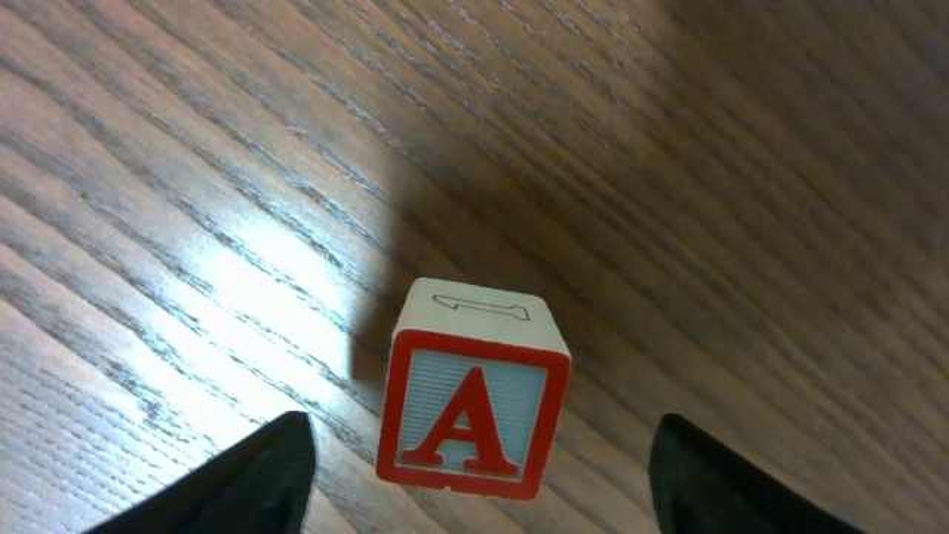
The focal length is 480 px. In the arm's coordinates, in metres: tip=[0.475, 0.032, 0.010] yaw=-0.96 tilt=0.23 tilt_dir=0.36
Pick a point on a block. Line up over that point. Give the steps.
Block: pixel (479, 362)
Spot straight below the gripper: (473, 438)
Gap right in the picture ≈ 0.000 m
Gap up in the picture ≈ 0.022 m
Picture right, in the arm's axes = (cos(yaw), sin(yaw)) = (cos(-0.96), sin(-0.96)) = (0.574, -0.819)
Picture up, in the arm's axes = (-sin(yaw), cos(yaw)) = (0.819, 0.574)
Move = gap right × picture right + gap up × picture up = 0.000 × (0.574, -0.819) + 0.022 × (0.819, 0.574) = (0.018, 0.013) m
Target = tip + move = (0.475, 0.032) + (0.018, 0.013) = (0.493, 0.045) m
Distance to move = √(0.018² + 0.013²) = 0.022 m
Lined up before moving (within 0.02 m)? 0.022 ≥ 0.02, so no
